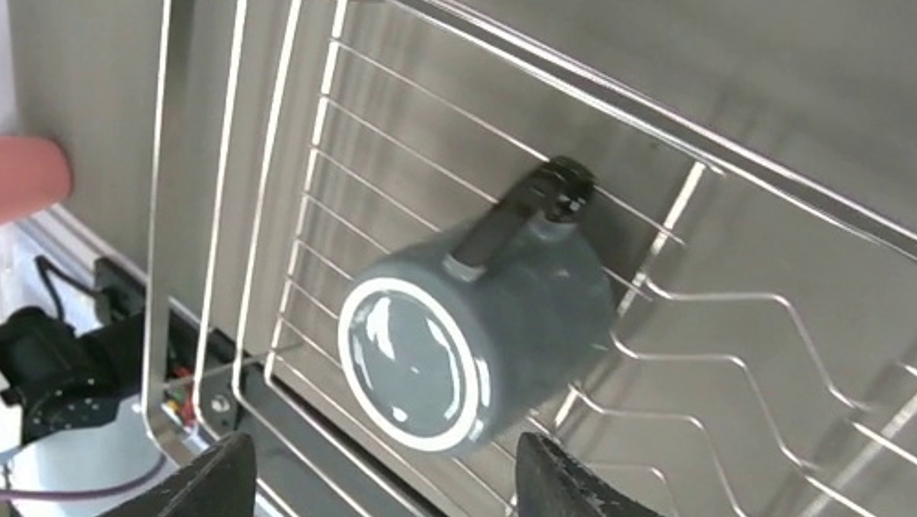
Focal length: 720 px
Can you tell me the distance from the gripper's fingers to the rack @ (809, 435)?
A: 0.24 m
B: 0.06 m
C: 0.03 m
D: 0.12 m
A
